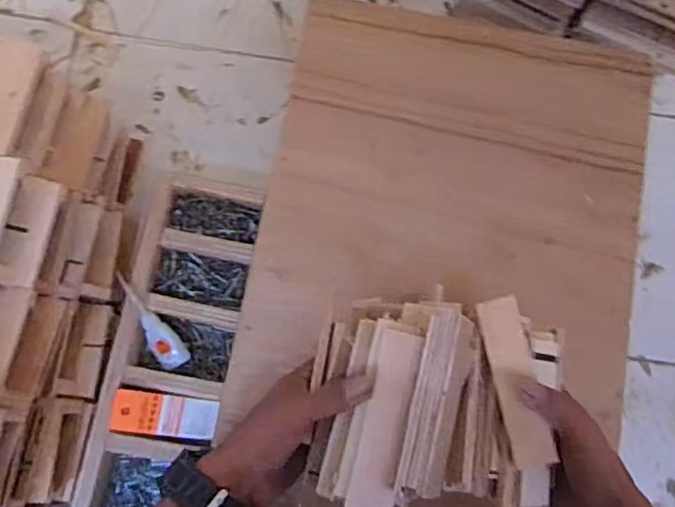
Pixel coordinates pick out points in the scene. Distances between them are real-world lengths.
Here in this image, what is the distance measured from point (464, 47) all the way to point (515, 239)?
210 millimetres

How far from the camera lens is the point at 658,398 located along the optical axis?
2.117 feet

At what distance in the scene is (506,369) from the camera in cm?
42.4

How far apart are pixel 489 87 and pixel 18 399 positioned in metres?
0.506

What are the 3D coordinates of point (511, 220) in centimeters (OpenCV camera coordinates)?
(16.8, -3.2, 57.9)

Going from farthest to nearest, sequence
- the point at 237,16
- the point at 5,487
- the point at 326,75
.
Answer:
the point at 237,16 > the point at 326,75 > the point at 5,487

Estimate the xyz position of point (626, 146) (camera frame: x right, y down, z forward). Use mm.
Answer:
(277, -102, 570)

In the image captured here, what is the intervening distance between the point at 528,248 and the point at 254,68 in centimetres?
39.5

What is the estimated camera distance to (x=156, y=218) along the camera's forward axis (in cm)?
66.8

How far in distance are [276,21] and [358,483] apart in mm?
575

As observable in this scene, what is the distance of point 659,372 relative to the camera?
0.652 metres

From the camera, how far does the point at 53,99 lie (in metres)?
0.535

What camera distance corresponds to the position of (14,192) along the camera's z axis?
49.0 cm

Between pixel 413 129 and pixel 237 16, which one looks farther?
pixel 237 16

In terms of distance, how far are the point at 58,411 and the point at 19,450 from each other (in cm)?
5.1

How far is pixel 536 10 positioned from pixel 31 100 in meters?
0.499

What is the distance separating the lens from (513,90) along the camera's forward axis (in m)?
0.612

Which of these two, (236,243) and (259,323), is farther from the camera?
(236,243)

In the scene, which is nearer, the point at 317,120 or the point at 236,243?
the point at 317,120

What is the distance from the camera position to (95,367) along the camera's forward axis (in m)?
0.630

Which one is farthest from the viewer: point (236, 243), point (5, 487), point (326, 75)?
point (236, 243)

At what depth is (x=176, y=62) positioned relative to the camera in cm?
75.7

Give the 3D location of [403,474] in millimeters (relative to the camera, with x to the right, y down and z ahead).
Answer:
(43, 143, 386)
